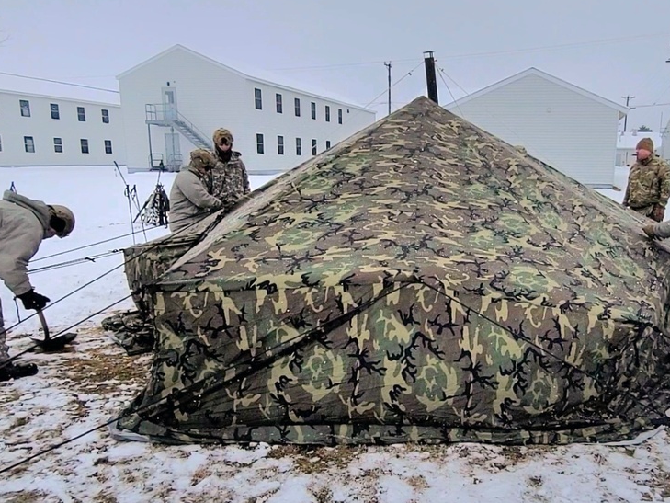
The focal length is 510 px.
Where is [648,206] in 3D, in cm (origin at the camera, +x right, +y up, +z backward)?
(341, 49, -560)

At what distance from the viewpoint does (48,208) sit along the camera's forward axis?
3.72m

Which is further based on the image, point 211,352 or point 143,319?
point 143,319

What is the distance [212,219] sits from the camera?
4.59m

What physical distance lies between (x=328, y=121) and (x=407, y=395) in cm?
2608

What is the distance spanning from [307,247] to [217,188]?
266cm

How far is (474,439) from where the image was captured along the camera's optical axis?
281 centimetres

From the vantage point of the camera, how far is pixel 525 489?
2407 mm

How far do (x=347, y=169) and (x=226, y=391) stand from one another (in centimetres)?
176

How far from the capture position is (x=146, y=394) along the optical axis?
9.83 ft

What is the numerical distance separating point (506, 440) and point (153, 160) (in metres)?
23.2

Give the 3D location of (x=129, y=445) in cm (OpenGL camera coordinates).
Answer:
(-112, -105, -280)

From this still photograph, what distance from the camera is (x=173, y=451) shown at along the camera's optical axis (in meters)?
2.75

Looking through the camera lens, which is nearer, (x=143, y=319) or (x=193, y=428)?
(x=193, y=428)

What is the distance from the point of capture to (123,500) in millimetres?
2355

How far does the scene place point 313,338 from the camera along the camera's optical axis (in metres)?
2.87

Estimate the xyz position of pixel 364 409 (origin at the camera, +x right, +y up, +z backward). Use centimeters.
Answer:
(16, -89, -289)

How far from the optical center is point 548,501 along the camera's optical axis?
232 centimetres

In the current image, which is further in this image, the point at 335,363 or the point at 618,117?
the point at 618,117

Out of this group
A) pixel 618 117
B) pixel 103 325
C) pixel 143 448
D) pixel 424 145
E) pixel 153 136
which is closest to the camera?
pixel 143 448

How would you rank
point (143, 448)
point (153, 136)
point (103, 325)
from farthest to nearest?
point (153, 136) → point (103, 325) → point (143, 448)

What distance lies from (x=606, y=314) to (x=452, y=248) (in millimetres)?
912

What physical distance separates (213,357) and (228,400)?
0.85 ft
